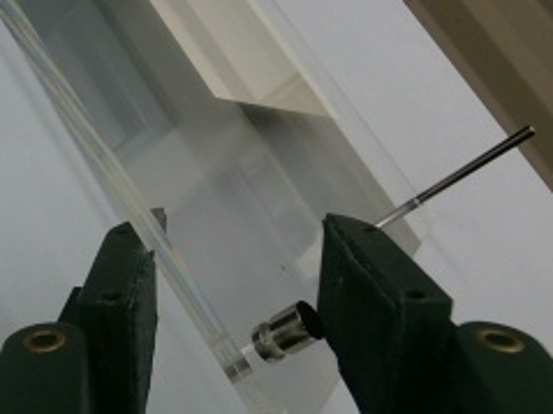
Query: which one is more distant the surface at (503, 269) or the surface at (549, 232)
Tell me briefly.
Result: Looks like the surface at (549, 232).
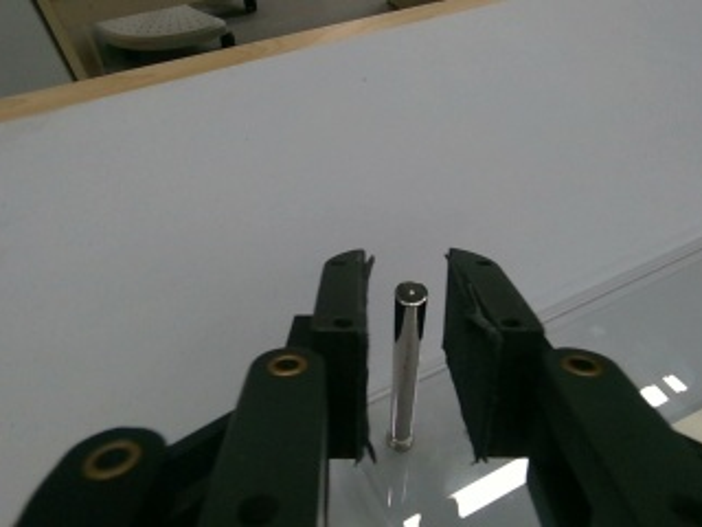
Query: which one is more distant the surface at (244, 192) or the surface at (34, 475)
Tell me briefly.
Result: Looks like the surface at (244, 192).
